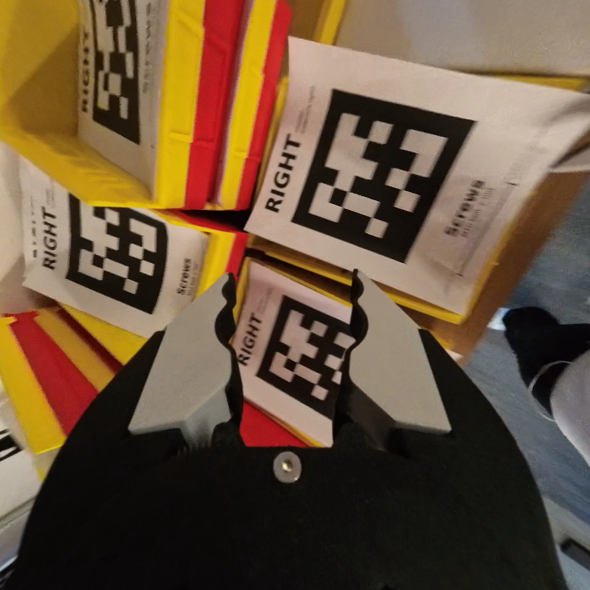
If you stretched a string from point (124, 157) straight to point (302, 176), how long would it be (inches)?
About 7.8 in
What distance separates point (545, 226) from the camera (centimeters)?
About 28.4 cm
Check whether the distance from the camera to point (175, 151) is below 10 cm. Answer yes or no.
No
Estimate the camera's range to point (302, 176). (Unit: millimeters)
About 312 mm
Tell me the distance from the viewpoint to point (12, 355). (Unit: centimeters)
About 34.5 cm
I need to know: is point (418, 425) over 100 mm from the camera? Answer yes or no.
No
